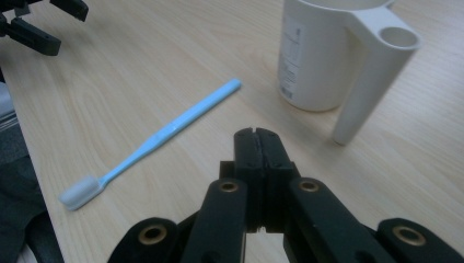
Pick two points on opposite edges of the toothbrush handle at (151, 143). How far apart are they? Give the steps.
Actual size ≈ 15.7 cm
Edge pixels: (99, 182), (238, 80)
Size in pixels = √((238 − 99)² + (182 − 80)²) = 172 px
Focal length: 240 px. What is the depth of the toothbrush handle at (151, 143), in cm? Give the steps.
Distance from the camera = focal length × actual size ÷ size in pixels = 240 × 15.7 ÷ 172 = 21.9 cm
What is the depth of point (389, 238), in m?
0.053
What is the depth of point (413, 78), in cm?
25.1
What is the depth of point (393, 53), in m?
0.121
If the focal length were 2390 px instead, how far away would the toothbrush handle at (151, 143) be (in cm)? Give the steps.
Distance from the camera = focal length × actual size ÷ size in pixels = 2390 × 15.7 ÷ 172 = 218.2 cm
